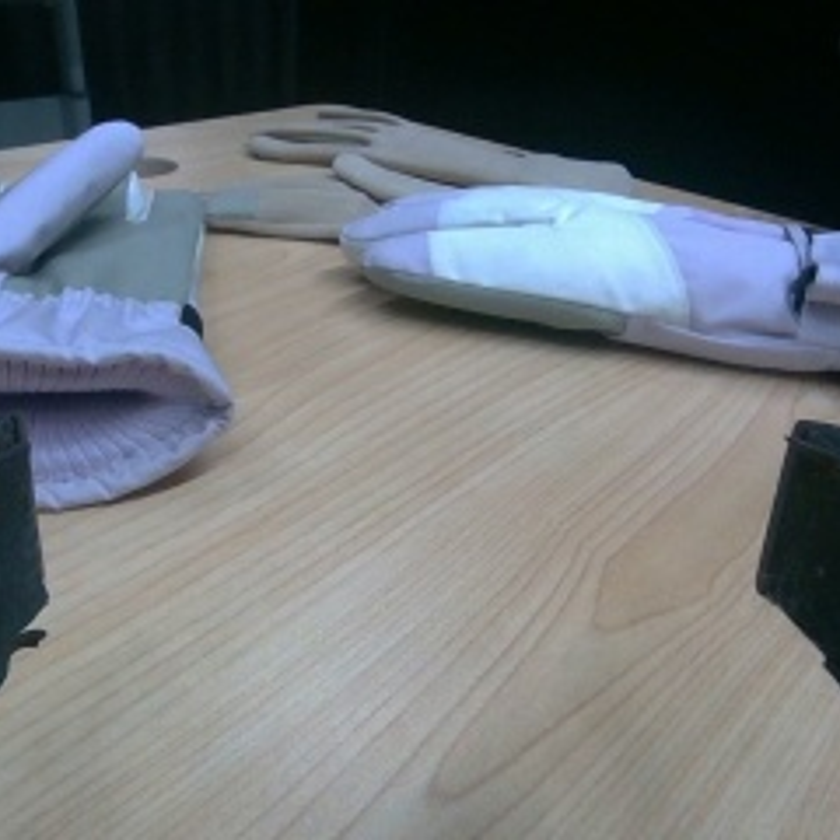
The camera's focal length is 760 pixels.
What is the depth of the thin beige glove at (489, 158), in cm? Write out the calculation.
True span ≈ 22.5 cm
Edge pixels: (276, 129), (626, 177)
Apparent span = sqrt((626 - 276)^2 + (177 - 129)^2) = 353 px
Distance from the camera = focal length * true span / apparent span = 760 * 22.5 / 353 = 48.4 cm
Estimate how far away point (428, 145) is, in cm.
47.6
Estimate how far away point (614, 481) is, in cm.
22.0
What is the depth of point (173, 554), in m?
0.187
